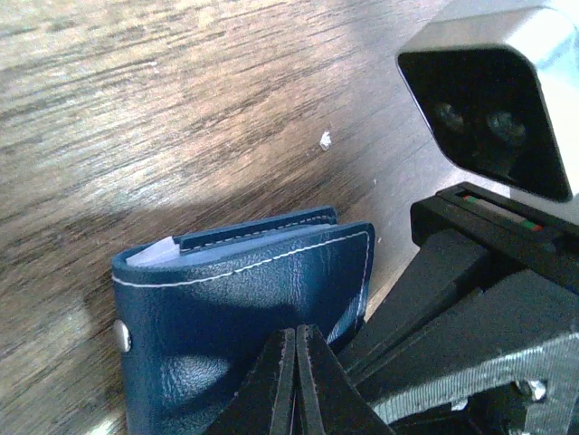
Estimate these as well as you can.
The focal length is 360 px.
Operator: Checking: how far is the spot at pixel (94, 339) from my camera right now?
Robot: The distance between the lens and the spot at pixel (94, 339) is 7.6 centimetres.
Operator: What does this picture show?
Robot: A dark gripper reaches toward a navy-blue stitched holder resting on a brown wooden surface.
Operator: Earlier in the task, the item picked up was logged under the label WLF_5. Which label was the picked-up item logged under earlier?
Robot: WLF_5
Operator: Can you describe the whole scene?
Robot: A navy-blue leather-like holder with pale stitching sits on a wood-grain surface, with something white tucked inside it. Black gripper parts come in from the lower right, and a pale device with a dark glossy panel is at the upper right. The wood has visible grain and a small white mark.
